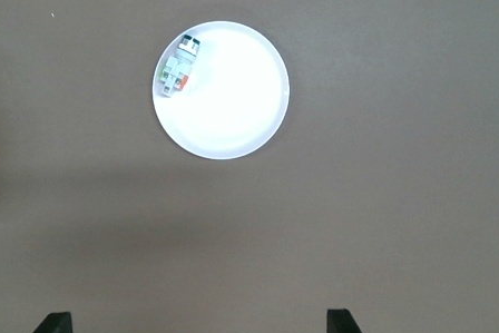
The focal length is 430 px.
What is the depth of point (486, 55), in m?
0.587
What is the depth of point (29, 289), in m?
0.637
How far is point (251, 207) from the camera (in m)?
0.618
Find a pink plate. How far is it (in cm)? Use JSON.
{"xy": [237, 111], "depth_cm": 59.7}
